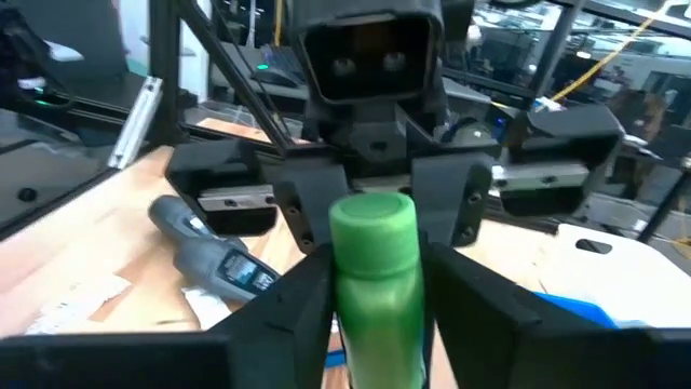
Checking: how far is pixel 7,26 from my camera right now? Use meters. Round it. Around 0.50 meters.
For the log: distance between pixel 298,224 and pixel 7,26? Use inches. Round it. Around 25 inches, point to point.
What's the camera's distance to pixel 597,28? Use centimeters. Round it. That's 291 centimeters.
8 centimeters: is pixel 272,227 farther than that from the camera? yes
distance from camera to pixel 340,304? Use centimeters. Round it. Depth: 9 centimeters.
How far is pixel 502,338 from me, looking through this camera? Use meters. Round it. Pixel 502,338 sits about 0.06 meters away.
